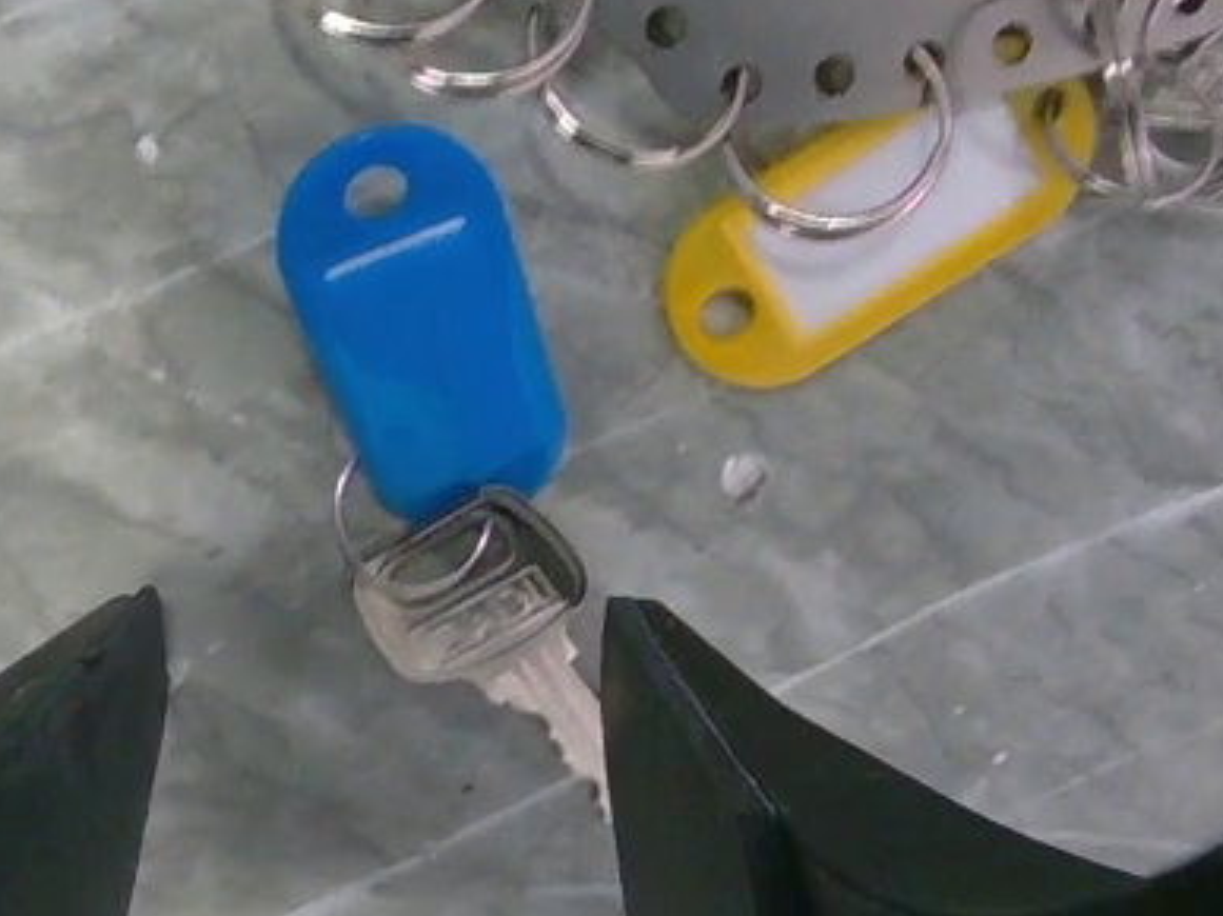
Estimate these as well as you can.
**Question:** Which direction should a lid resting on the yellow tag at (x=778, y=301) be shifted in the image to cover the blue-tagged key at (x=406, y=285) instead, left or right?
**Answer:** Left.

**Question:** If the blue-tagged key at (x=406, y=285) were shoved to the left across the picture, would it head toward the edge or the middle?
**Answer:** The edge.

